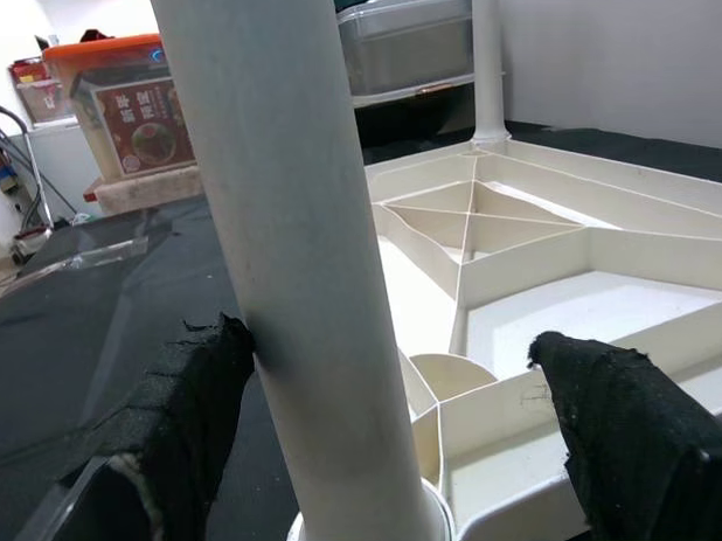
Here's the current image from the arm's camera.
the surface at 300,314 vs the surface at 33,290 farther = surface at 33,290
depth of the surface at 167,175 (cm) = 105.5
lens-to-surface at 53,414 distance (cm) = 31.2
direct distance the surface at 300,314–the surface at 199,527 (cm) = 4.0
